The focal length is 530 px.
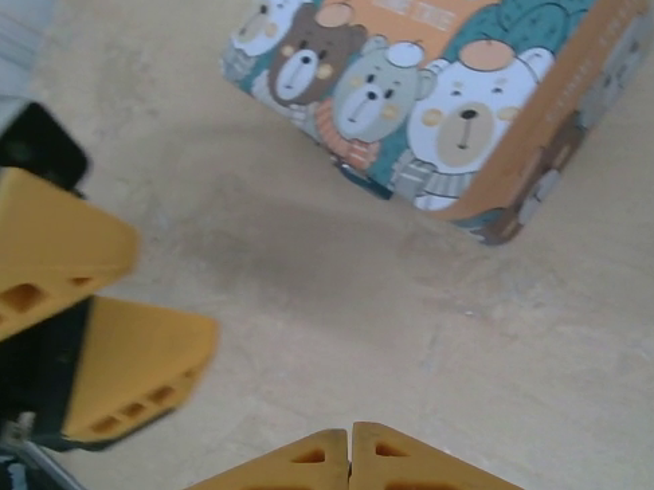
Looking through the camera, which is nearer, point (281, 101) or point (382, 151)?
point (382, 151)

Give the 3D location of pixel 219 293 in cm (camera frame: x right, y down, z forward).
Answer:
(-7.3, 3.3, 36.3)

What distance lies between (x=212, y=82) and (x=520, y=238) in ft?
0.918

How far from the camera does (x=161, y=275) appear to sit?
15.96 inches

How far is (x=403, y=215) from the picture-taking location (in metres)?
0.290

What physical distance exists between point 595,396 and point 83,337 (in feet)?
0.691

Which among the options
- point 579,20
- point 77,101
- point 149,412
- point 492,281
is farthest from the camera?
point 77,101

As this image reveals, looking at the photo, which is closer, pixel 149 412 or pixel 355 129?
pixel 149 412

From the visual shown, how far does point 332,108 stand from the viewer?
0.240m

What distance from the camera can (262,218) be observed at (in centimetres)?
35.5

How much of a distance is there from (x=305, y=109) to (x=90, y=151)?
0.340 metres

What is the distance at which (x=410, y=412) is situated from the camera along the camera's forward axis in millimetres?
262

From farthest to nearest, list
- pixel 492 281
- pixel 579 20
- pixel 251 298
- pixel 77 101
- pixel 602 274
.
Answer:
pixel 77 101, pixel 251 298, pixel 492 281, pixel 602 274, pixel 579 20

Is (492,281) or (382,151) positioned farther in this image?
(492,281)

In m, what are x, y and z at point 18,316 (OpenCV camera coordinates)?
(-0.083, 0.019, 0.144)

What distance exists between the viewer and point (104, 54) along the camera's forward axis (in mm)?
540

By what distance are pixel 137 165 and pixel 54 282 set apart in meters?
0.338

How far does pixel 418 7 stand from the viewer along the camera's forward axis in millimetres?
224

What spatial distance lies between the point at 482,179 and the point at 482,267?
0.237 ft

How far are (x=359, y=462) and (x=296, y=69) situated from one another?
0.718ft

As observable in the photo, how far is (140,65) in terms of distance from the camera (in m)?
0.493

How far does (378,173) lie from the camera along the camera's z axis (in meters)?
0.217

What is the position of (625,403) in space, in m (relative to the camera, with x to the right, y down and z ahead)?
(0.122, 0.065, 0.208)
